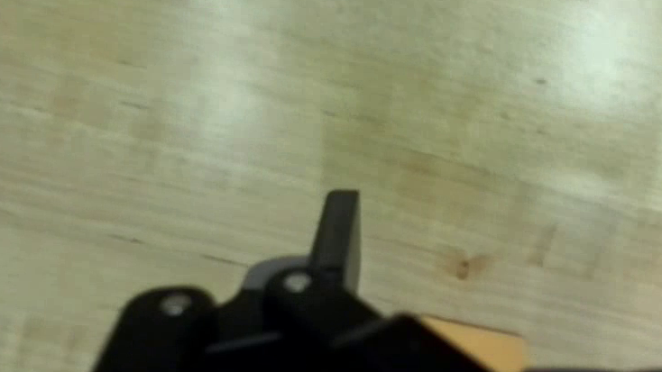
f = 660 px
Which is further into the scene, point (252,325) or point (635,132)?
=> Point (635,132), I'd say.
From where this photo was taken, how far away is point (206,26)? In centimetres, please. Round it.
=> The camera is 19 cm from point (206,26).
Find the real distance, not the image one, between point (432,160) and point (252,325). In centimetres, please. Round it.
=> Close to 9 cm.
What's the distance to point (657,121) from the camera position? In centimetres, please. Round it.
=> Its depth is about 18 cm.
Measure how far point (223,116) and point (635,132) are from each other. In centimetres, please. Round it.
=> That's roughly 12 cm.
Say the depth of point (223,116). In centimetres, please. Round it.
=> It's roughly 19 cm from the lens.
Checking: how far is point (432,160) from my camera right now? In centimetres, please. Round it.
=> It's about 19 cm away.
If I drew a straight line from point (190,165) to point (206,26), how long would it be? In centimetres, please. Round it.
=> Roughly 4 cm.
